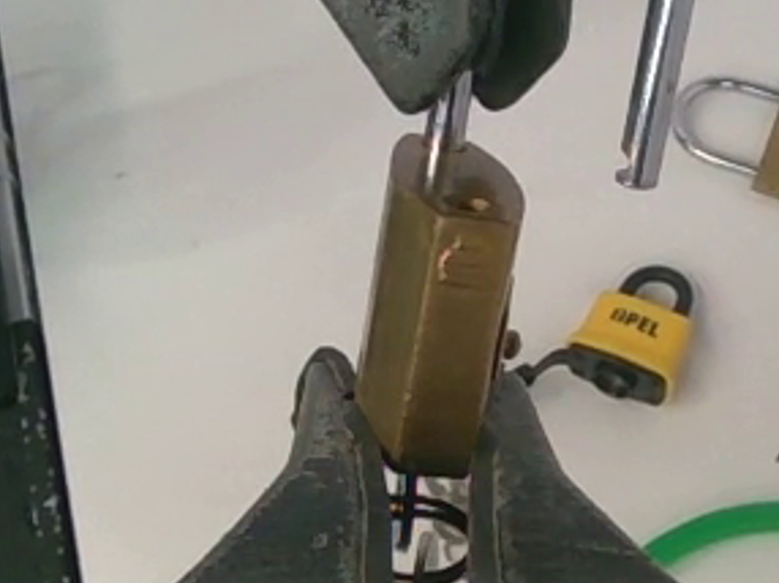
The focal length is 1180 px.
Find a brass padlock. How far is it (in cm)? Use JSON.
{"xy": [437, 298], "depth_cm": 11.0}
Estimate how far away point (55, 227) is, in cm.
58.3
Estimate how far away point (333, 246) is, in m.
0.571
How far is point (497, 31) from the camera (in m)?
0.113
